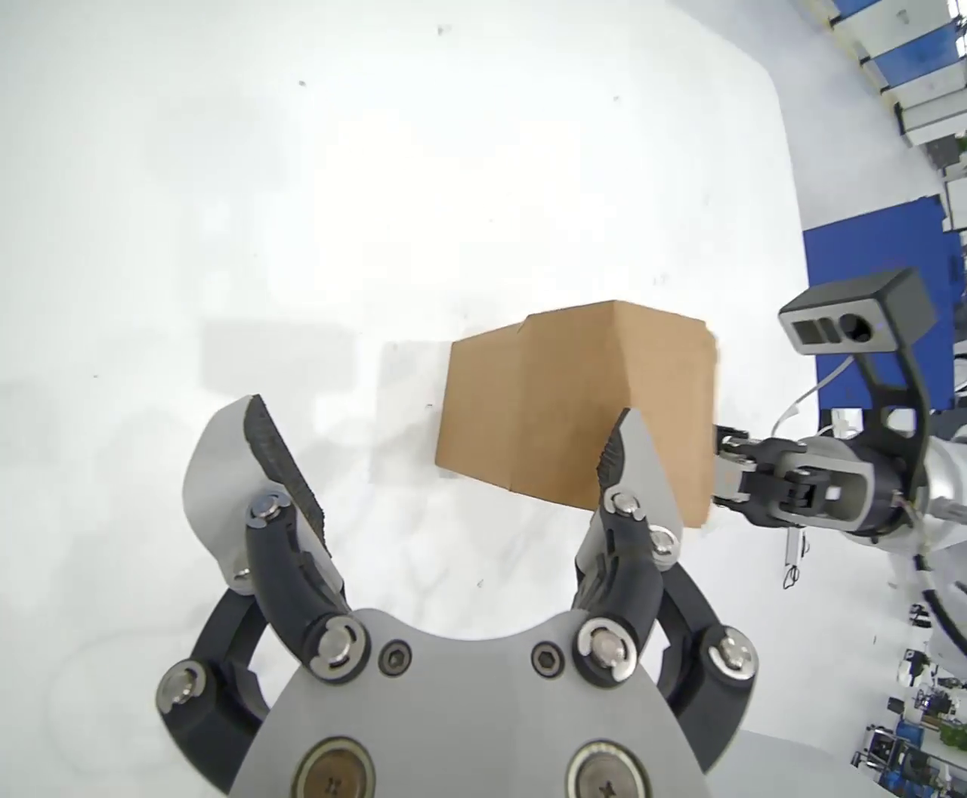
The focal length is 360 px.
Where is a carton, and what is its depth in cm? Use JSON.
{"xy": [575, 409], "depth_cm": 13.2}
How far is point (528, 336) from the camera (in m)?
0.15
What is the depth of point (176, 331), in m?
0.16
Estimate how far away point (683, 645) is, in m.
0.07
